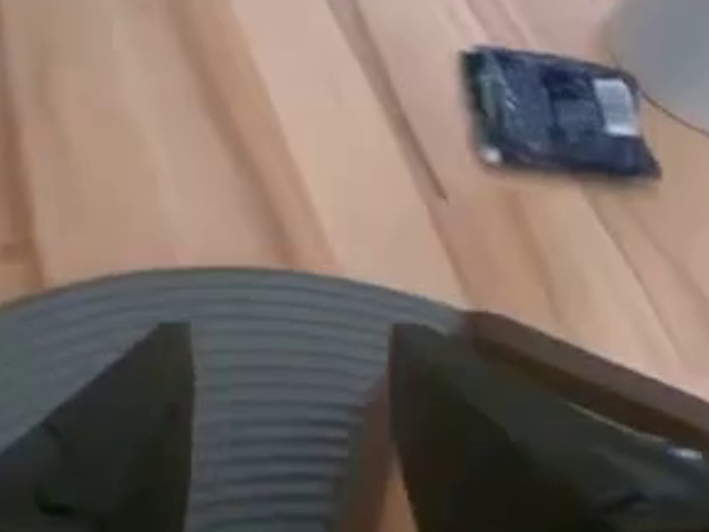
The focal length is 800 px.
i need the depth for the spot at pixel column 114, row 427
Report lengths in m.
0.071 m.

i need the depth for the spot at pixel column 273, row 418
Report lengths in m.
0.227 m.

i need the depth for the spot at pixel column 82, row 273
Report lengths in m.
0.231 m.

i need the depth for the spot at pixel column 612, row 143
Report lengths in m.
0.327 m.

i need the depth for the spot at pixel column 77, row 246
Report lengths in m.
0.235 m.

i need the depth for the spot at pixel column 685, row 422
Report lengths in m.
0.189 m.

